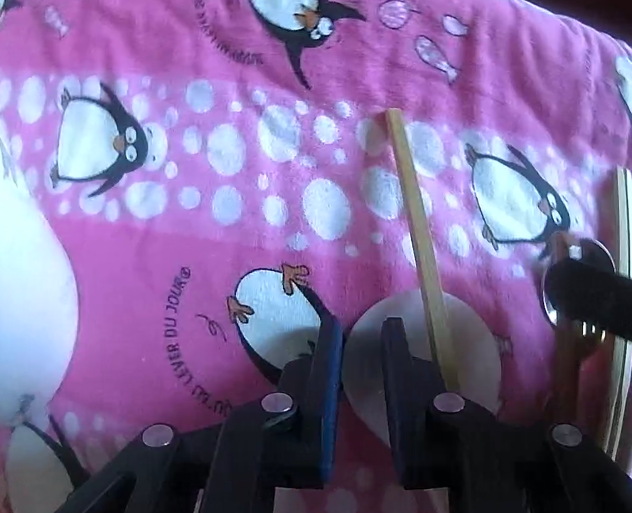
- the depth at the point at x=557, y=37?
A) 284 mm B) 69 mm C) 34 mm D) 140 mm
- D) 140 mm
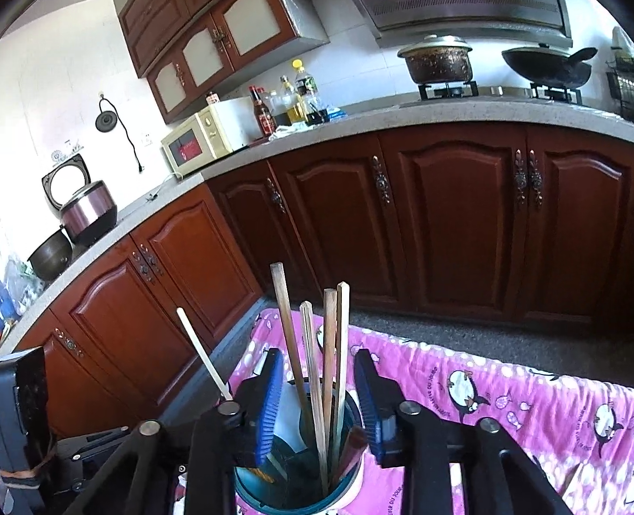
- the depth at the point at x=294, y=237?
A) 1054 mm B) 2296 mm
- A) 1054 mm
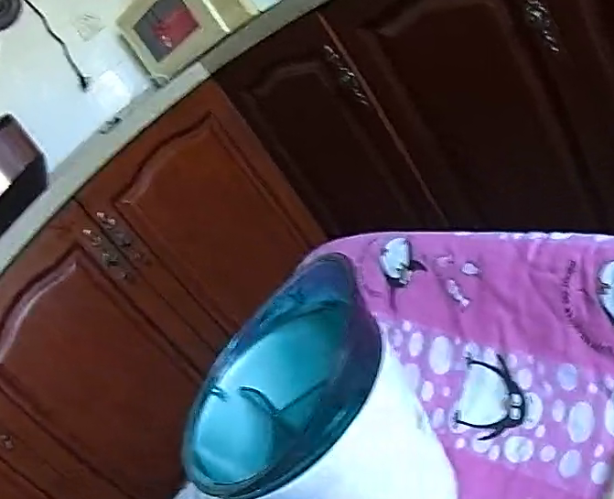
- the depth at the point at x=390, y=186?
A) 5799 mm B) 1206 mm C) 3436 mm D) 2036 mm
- B) 1206 mm
